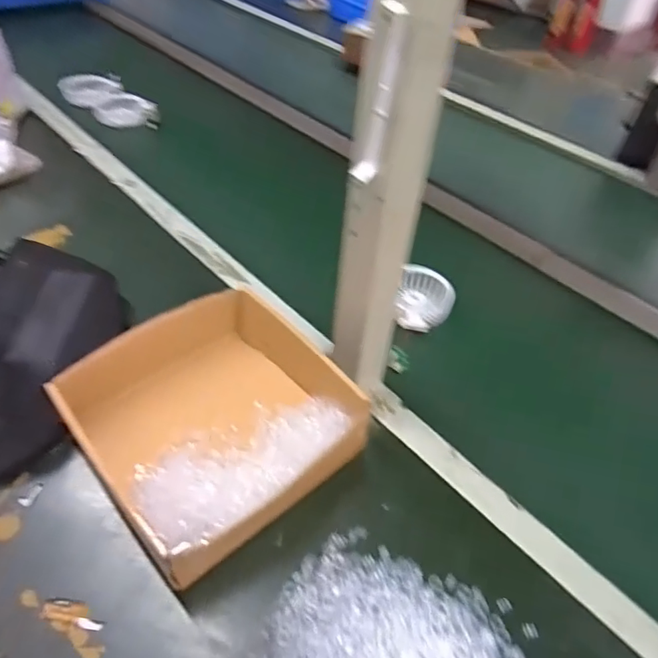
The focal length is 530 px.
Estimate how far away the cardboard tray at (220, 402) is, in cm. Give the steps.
Opposite edges: (121, 515), (338, 367)
Physical size ≈ 23.9 cm
Size in pixels = √((338 − 121)² + (515 − 367)²) = 263 px
Depth = focal length × physical size ÷ size in pixels = 530 × 23.9 ÷ 263 = 48.2 cm
